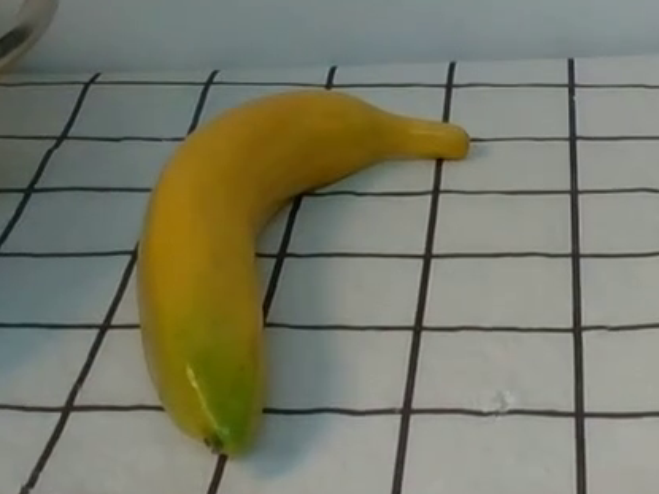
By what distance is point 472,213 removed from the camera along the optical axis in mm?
488

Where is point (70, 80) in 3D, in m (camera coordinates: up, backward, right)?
(0.069, -0.610, -0.107)

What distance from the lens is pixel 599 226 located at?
1.552 feet

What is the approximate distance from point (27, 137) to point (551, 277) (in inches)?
8.94

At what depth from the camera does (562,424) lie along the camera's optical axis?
389 mm

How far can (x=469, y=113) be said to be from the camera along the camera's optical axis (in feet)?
1.807

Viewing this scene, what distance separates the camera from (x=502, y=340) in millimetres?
425

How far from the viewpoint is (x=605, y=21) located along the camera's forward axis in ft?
1.862

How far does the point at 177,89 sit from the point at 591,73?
16.7 cm

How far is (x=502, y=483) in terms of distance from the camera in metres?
0.372

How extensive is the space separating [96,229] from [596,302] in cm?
17.8

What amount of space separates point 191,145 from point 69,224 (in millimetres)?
59

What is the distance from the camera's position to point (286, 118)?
1.632ft

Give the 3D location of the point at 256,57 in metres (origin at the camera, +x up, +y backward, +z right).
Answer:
(0.078, -0.596, -0.030)

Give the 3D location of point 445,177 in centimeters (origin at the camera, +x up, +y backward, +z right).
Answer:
(2.5, -51.1, 4.1)

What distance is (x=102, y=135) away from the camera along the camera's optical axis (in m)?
0.565

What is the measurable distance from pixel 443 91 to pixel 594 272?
144 millimetres

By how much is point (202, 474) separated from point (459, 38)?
254 millimetres
